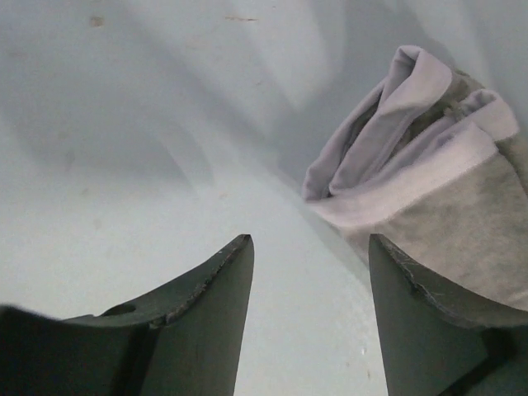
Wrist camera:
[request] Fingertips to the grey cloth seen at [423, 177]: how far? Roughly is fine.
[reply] 0.06 meters
